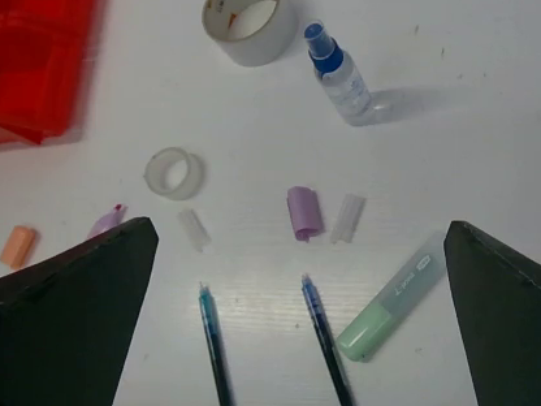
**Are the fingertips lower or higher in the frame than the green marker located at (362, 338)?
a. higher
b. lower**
a. higher

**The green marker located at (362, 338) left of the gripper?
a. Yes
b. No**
b. No

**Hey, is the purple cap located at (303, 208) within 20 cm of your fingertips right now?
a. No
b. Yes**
a. No

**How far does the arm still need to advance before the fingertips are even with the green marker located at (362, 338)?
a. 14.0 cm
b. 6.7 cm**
b. 6.7 cm

